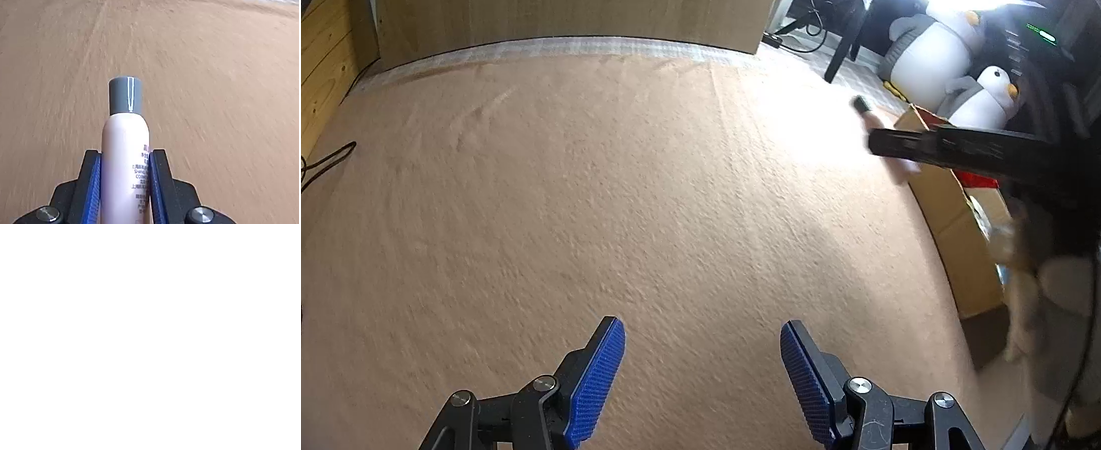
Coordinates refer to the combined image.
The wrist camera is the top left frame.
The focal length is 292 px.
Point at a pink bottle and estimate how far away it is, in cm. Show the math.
Pixel: (125, 176)
Edges: (101, 161), (148, 161)
Size in the image = 148 - 101 = 47 px
True size ≈ 1.8 cm
Depth = focal length × true size / size in the image = 292 × 1.8 / 47 = 11.2 cm
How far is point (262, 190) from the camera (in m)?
0.16
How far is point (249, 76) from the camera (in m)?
0.20
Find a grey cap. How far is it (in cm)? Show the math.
Pixel: (125, 94)
Edges: (109, 95), (142, 95)
Size in the image = 142 - 109 = 33 px
True size ≈ 1.4 cm
Depth = focal length × true size / size in the image = 292 × 1.4 / 33 = 12.4 cm
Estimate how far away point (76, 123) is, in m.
0.21
